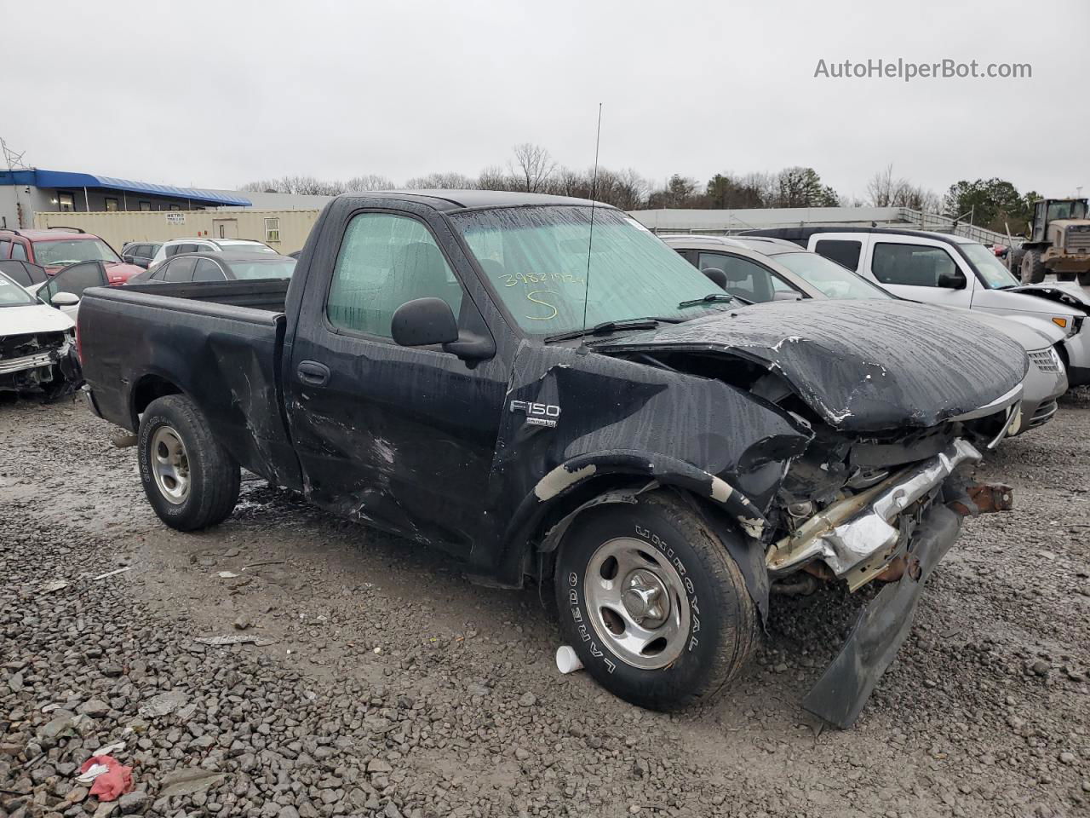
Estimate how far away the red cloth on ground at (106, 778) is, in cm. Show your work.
Edges: (78, 778), (132, 777)
Actual span ~ 18.2 cm
Span in pixels = sqrt((132 - 78)**2 + (778 - 777)**2) = 54 px
Focal length ~ 850 px
Distance from the camera = focal length * actual span / span in pixels = 850 * 18.2 / 54 = 286.5 cm
